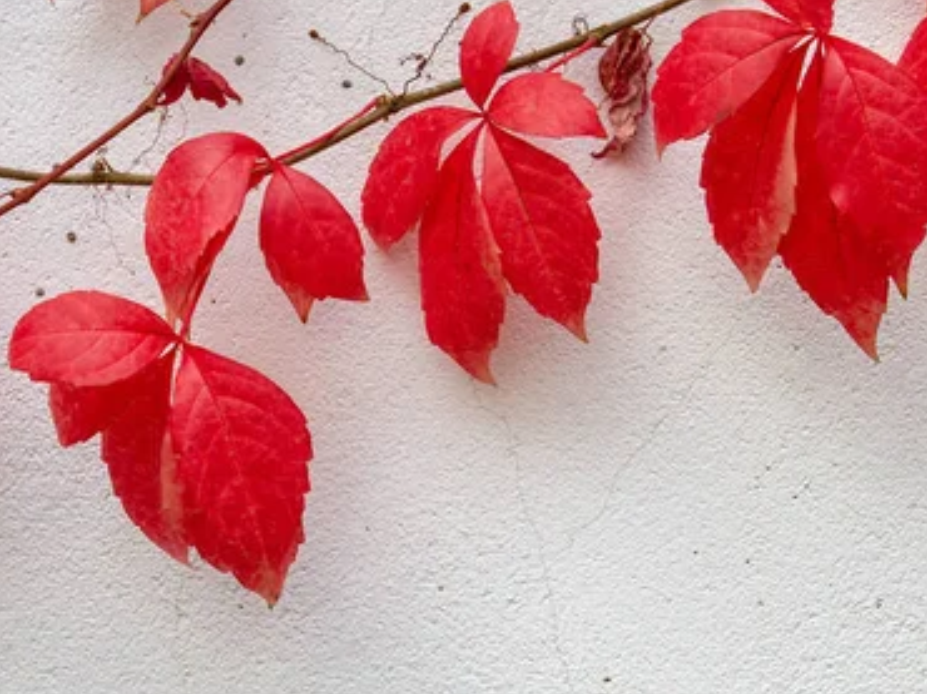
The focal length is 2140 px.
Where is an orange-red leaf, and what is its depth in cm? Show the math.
Pixel: (309, 241)
Edge pixels: (276, 164), (336, 299)
Size in the image = √((336 − 276)² + (299 − 164)²) = 148 px
True size ≈ 4.8 cm
Depth = focal length × true size ÷ size in the image = 2140 × 4.8 ÷ 148 = 69.4 cm
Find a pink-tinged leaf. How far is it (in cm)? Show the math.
Pixel: (830, 239)
Edge pixels: (807, 71), (870, 357)
Size in the image = √((870 − 807)² + (357 − 71)²) = 293 px
True size ≈ 9.3 cm
Depth = focal length × true size ÷ size in the image = 2140 × 9.3 ÷ 293 = 67.9 cm
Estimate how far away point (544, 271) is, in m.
0.69
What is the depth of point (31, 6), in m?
0.73
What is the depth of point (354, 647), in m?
0.72
